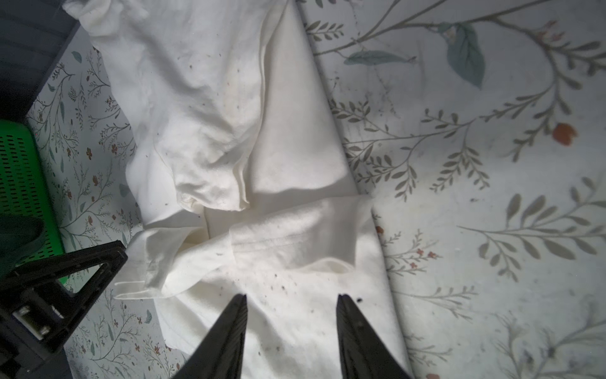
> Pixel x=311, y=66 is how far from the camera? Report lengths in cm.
Approximately 15.4 cm
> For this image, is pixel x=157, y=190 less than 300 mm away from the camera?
Yes
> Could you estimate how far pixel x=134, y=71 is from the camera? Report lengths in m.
Approximately 0.224 m
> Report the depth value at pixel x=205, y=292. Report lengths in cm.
Approximately 21.8 cm
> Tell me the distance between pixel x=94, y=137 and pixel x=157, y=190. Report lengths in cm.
Approximately 17.9 cm
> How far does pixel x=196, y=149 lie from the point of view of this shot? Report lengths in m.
Approximately 0.184 m
